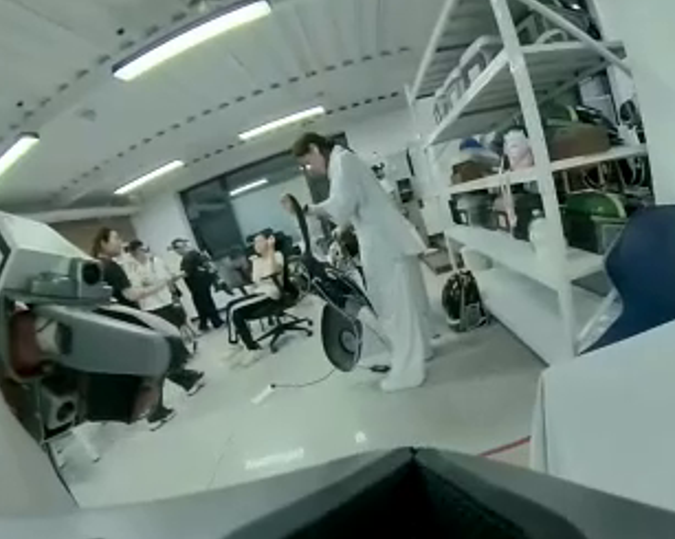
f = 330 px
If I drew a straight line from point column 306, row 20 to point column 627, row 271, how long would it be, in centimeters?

~333.4 cm.

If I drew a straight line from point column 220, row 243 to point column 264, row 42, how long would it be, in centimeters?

~290.2 cm.

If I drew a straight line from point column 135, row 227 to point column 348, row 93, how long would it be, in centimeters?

~394.8 cm.

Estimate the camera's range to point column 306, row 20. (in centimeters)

~282.5 cm.

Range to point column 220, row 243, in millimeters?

~5097 mm.

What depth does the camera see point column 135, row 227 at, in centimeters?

~533.8 cm.

